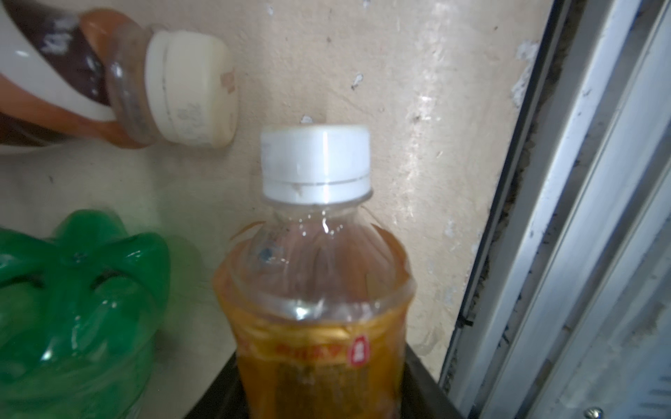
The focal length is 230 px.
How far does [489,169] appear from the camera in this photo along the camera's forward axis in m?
0.100

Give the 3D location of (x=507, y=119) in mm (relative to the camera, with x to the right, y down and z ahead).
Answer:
(74, -31, 93)

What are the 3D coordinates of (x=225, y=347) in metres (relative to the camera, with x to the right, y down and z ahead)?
(-0.058, 0.081, 0.140)

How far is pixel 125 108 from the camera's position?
0.064 m

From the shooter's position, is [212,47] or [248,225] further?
[248,225]

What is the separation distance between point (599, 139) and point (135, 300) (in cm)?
19.0

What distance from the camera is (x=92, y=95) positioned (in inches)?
2.38

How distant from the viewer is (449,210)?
4.20 inches

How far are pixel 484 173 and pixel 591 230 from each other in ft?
0.205

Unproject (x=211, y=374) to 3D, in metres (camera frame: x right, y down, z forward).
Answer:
(-0.070, 0.102, 0.149)

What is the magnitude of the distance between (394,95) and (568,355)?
17.2cm

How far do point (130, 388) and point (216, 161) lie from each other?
0.097 meters

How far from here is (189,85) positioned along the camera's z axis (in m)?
0.064

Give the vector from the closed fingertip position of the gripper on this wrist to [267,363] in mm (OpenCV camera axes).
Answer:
(-13, -14, -37)

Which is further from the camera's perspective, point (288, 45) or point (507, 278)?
point (507, 278)

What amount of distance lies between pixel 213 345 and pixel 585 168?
8.07 inches

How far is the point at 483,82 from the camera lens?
3.50 inches

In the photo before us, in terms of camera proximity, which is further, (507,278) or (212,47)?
(507,278)

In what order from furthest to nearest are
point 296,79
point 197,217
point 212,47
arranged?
point 197,217 → point 296,79 → point 212,47

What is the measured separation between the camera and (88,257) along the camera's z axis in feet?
0.278

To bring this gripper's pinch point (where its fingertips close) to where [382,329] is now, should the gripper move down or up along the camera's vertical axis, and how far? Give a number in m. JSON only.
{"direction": "up", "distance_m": 0.022}

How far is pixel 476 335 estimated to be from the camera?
0.448ft

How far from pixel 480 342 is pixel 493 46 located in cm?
14.2

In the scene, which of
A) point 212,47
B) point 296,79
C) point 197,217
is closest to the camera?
point 212,47

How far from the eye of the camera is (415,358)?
0.241 ft

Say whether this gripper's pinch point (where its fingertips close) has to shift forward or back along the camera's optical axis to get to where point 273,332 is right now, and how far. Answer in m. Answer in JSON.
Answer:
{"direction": "back", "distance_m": 0.039}

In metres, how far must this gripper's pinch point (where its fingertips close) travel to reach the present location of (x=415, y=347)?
0.075
